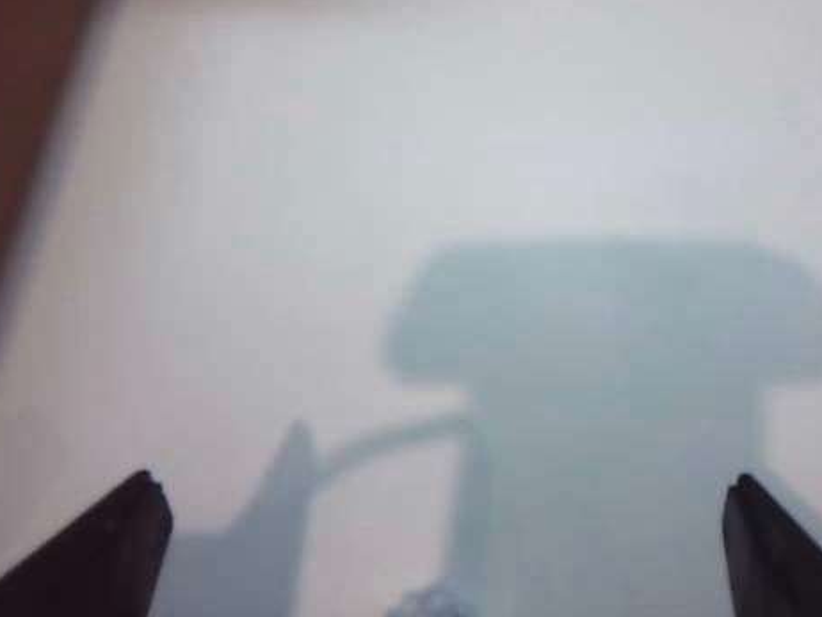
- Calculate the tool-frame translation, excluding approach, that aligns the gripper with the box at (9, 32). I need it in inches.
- 3.7 in to the left, then 1.0 in up
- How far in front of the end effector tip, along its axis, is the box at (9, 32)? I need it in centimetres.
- 8.7 cm
